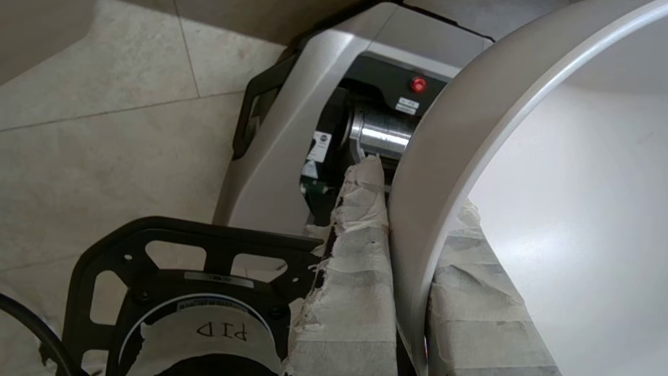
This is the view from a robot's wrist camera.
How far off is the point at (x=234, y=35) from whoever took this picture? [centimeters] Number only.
105.2

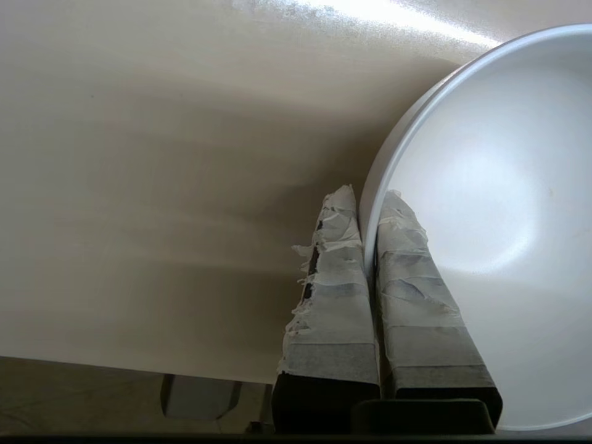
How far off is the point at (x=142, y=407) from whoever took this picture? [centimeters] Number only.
135.1

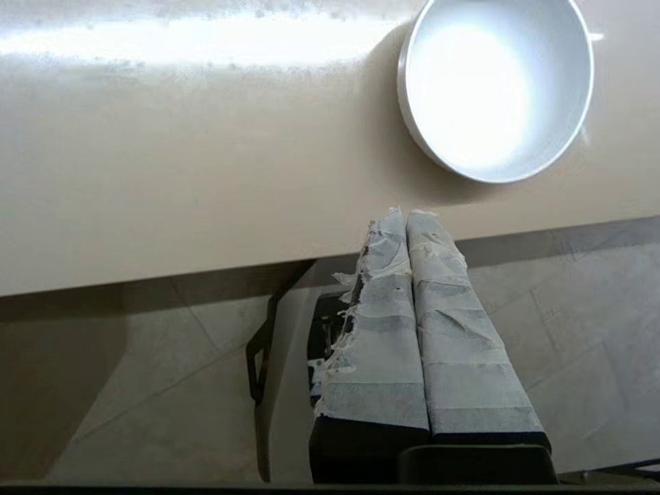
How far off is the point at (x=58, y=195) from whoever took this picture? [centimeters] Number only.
27.9

